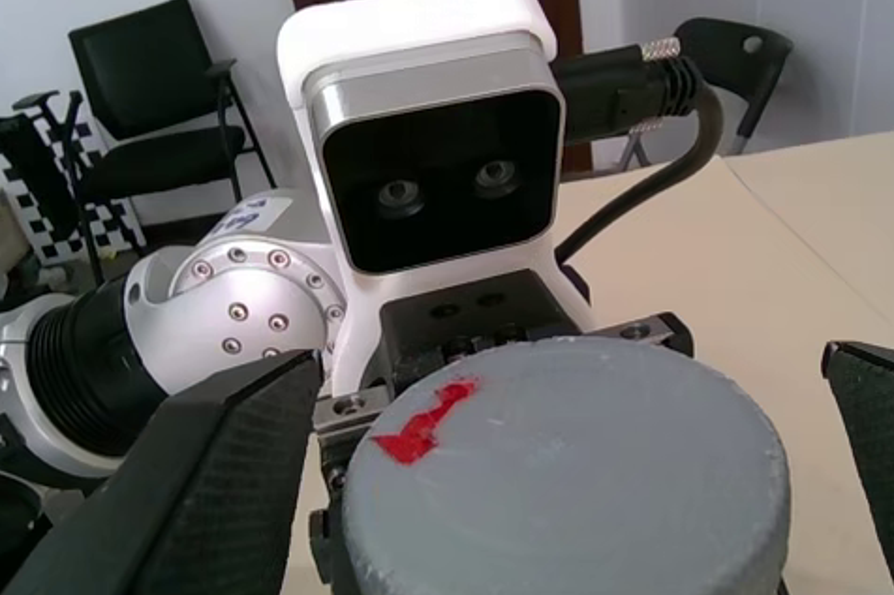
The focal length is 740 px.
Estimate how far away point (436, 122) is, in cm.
12.0
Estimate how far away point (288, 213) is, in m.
0.226
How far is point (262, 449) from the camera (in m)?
0.077
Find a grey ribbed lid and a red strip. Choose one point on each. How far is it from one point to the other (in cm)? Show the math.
Grey ribbed lid: pixel (581, 541), depth ≈ 6.7 cm
Red strip: pixel (414, 442), depth ≈ 8.1 cm
Offset across the image ≈ 1.8 cm
Depth offset = 8.1 - 6.7 = 1.4 cm
Total distance = √(offset across the image² + depth offset²) = √(1.8² + 1.4²) = 2.3 cm
